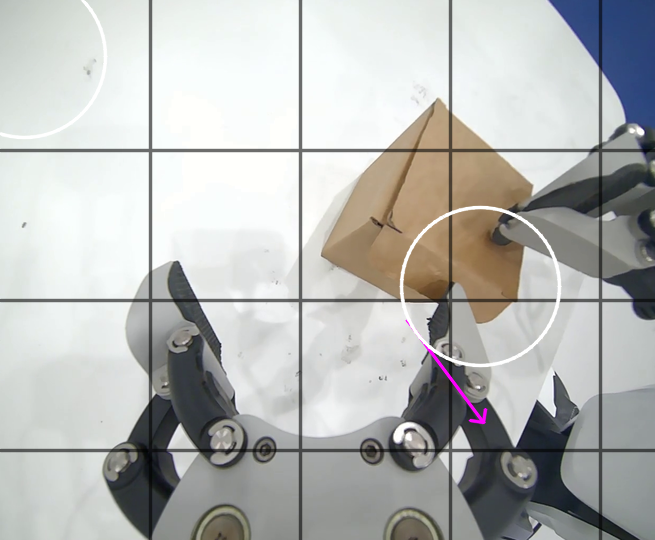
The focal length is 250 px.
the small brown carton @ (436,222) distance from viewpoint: 11.6 cm
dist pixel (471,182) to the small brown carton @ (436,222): 3.6 cm
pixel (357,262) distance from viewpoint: 16.9 cm
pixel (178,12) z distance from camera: 17.5 cm
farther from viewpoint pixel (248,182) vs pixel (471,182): pixel (248,182)
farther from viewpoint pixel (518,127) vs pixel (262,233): pixel (518,127)
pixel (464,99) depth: 26.2 cm
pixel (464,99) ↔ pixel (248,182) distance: 24.5 cm
